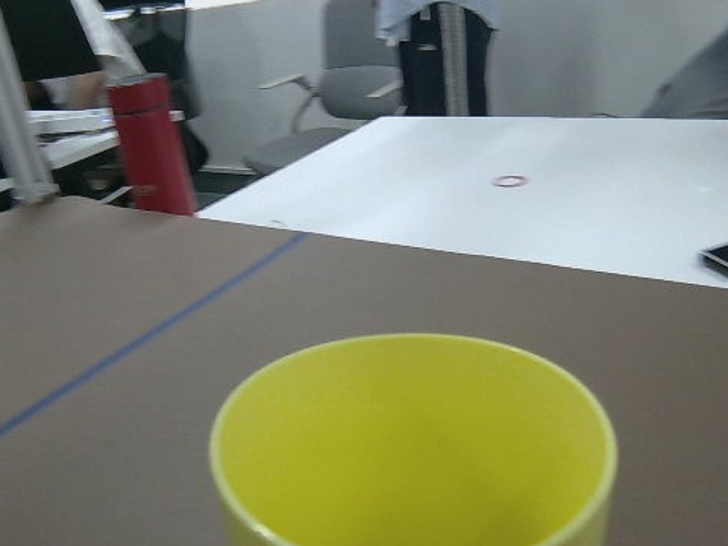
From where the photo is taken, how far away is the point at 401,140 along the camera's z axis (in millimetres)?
1043

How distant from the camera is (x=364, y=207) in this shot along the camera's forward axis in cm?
81.8

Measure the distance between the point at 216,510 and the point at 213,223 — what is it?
433 mm

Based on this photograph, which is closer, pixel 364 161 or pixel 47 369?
pixel 47 369

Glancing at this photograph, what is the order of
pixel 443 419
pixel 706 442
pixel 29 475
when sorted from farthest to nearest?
pixel 29 475, pixel 706 442, pixel 443 419

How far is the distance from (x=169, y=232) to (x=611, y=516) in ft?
1.79

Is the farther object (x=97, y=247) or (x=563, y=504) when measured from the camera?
(x=97, y=247)

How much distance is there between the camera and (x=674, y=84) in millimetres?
1076

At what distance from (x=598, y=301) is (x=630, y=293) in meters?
0.02

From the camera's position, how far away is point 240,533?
0.375ft

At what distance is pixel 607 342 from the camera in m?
0.41

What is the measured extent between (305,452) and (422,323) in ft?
1.03

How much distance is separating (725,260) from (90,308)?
51.3 cm

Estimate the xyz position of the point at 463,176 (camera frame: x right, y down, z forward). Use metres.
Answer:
(0.123, -0.119, 0.869)

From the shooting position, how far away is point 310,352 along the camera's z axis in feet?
0.51

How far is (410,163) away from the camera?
943 mm

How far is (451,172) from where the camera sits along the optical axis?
2.924 ft

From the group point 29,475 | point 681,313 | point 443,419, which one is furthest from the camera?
point 681,313

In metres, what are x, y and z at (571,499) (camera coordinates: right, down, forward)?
(0.040, 0.044, 0.136)

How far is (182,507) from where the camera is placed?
0.35 meters

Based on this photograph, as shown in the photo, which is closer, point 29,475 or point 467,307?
point 29,475

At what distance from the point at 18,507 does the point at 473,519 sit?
30.0 centimetres

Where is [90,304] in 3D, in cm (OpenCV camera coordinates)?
(-23.1, 2.6, 59.3)
